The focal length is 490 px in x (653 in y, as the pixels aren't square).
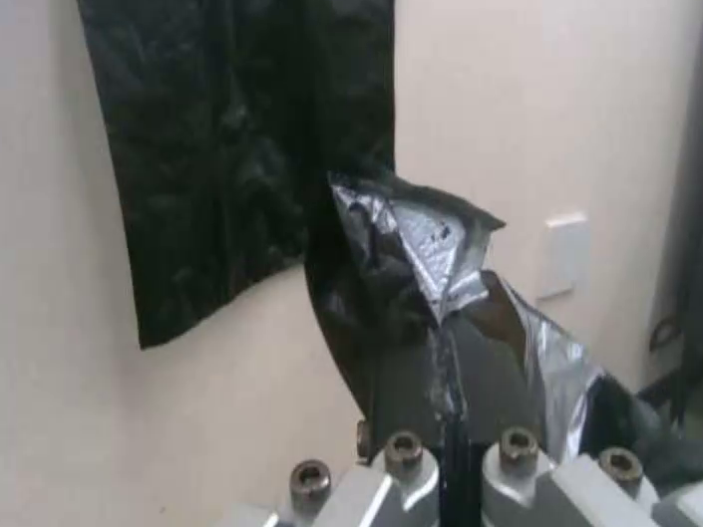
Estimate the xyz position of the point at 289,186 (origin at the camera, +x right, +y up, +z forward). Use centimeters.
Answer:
(-5.6, 5.3, 46.6)

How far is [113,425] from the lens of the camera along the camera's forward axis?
1.468 ft

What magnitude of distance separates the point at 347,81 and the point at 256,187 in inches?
4.38

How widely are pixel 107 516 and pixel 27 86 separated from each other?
28.8cm

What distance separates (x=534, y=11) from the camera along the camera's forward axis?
56.3cm

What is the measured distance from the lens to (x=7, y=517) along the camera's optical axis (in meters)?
0.42

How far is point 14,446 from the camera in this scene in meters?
0.41

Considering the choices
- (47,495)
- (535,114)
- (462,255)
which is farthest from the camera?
(535,114)

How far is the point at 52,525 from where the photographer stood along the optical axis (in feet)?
1.45

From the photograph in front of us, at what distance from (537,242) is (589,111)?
152 mm

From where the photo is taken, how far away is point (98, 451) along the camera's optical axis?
0.45 meters

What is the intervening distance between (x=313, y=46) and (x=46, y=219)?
0.759 feet

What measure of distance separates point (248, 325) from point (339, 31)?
226 millimetres

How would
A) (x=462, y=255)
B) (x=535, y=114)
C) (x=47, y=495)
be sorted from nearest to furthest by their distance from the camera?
(x=462, y=255) → (x=47, y=495) → (x=535, y=114)

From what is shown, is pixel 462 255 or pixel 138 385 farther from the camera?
pixel 138 385

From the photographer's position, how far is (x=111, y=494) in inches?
18.16

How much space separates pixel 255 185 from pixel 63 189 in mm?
143

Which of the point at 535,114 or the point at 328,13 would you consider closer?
the point at 328,13

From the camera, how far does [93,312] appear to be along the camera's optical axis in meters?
0.41

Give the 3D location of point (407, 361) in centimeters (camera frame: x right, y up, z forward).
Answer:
(1.6, -2.1, 14.0)

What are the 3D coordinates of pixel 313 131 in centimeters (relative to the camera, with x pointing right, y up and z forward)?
(-3.3, 9.2, 46.1)

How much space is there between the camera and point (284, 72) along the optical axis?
43.4cm

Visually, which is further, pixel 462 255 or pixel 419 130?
pixel 419 130
